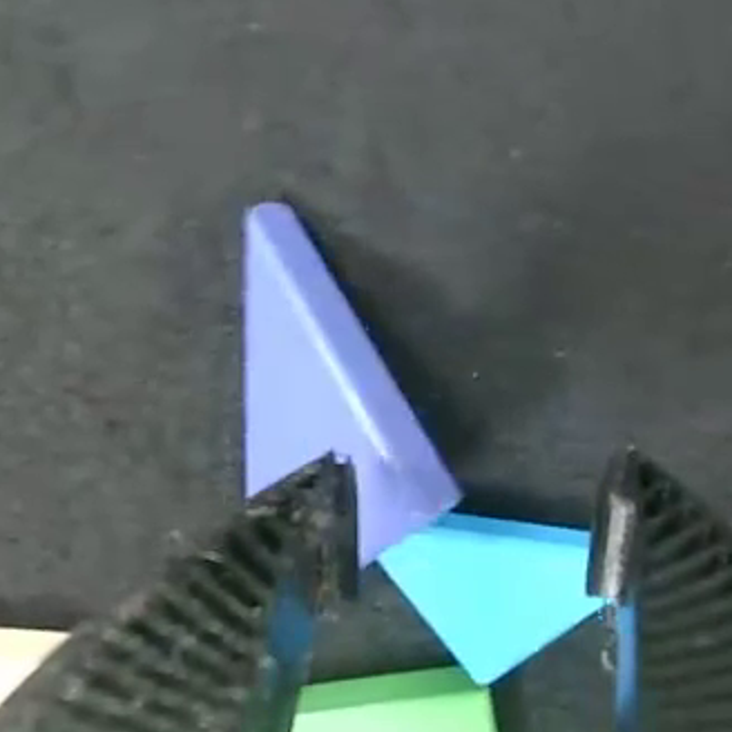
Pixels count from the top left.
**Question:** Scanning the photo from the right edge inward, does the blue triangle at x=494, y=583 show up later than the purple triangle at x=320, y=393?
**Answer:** No

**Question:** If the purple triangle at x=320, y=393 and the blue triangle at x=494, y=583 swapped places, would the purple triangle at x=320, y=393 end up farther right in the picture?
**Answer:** Yes

